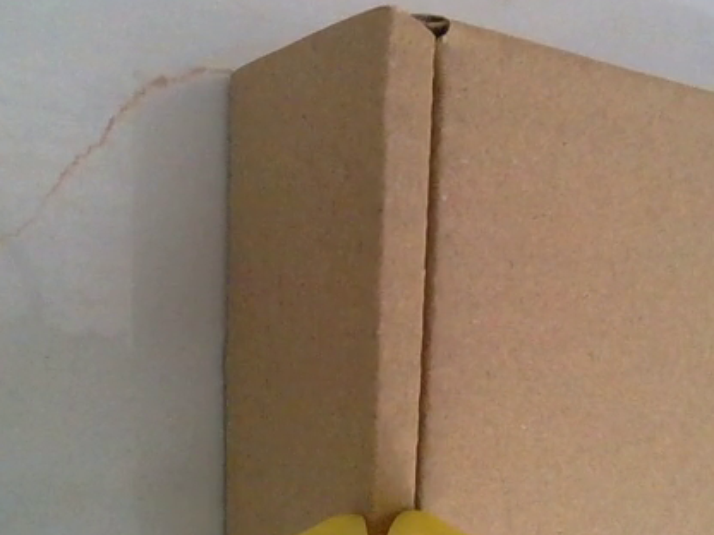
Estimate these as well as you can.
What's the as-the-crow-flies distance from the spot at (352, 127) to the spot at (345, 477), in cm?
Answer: 4.9 cm
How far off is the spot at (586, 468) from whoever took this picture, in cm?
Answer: 11.3 cm
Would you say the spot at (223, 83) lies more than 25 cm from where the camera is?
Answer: nope
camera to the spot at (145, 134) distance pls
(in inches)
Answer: 4.6 in
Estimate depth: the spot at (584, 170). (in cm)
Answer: 10.7 cm
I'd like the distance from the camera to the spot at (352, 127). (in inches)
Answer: 3.7 in
